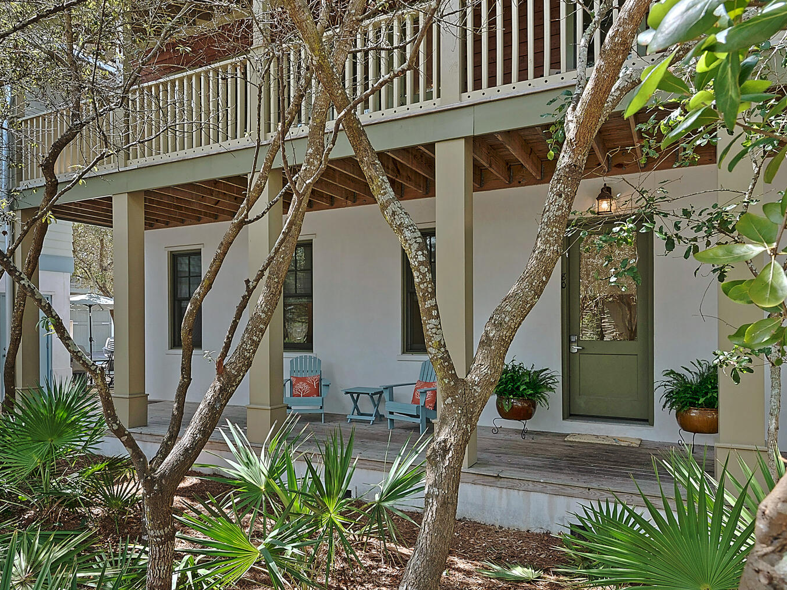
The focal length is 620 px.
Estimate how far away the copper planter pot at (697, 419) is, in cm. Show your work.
Endpoints: (676, 420), (718, 421)
Real size ≈ 39.0 cm
Size in the image = √((718 − 676)² + (421 − 420)²) = 42 px
Depth = focal length × real size / size in the image = 620 × 39.0 / 42 = 575.7 cm
